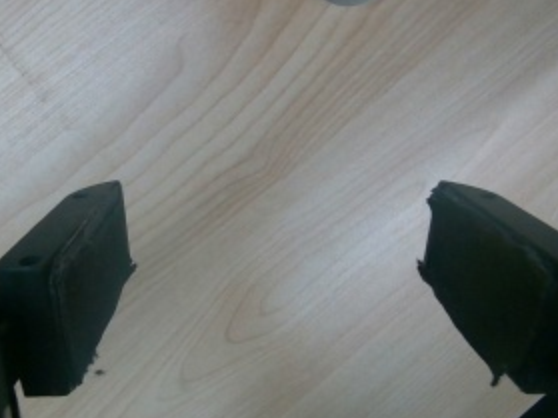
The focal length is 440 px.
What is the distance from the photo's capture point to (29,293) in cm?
6.6

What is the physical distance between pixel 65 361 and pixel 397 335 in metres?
0.184

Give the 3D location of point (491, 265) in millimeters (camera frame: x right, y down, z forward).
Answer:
(40, 11, 85)

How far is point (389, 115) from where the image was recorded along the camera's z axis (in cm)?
22.5

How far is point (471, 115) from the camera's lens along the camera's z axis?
0.230 meters

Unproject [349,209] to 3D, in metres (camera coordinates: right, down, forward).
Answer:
(0.035, 0.000, 0.221)

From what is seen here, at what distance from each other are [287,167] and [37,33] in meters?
0.138

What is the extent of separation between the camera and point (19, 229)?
0.200m

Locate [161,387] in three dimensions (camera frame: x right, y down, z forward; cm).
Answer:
(-5.8, 8.8, 20.8)

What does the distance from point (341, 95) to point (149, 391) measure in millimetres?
175

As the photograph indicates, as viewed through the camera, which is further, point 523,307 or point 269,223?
point 269,223

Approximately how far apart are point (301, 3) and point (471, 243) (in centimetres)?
17.1

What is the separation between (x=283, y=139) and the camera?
21.8 centimetres

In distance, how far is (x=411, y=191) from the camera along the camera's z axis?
8.88 inches

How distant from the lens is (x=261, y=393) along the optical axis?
0.702 feet

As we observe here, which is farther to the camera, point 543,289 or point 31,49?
point 31,49

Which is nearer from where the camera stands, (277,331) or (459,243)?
(459,243)

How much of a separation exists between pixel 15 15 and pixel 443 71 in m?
0.213

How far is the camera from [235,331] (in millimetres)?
213

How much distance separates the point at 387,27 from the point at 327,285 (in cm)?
13.4

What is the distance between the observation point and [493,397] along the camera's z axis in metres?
0.229

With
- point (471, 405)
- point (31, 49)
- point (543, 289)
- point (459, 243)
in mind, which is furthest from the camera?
point (471, 405)

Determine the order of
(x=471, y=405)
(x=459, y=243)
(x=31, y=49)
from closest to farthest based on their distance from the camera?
(x=459, y=243) → (x=31, y=49) → (x=471, y=405)
